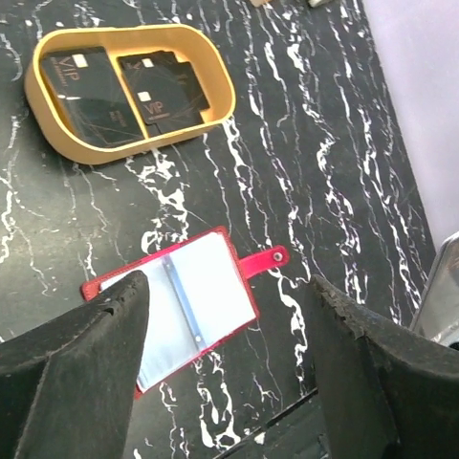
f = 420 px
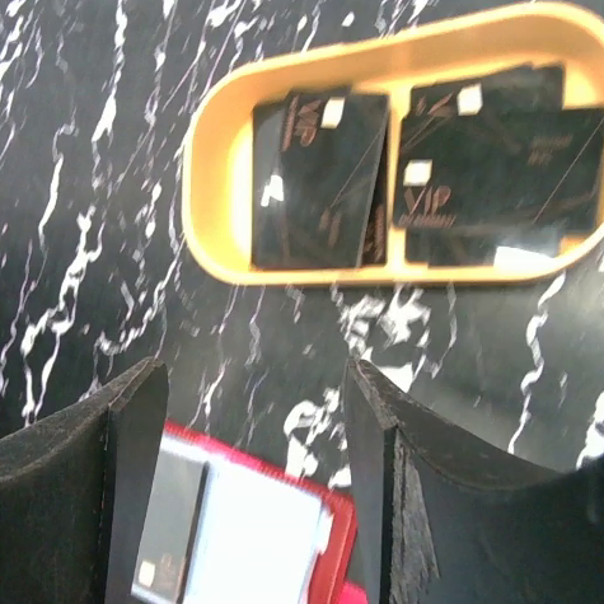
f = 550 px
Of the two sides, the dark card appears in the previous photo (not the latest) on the left.
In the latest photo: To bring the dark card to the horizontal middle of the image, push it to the left.
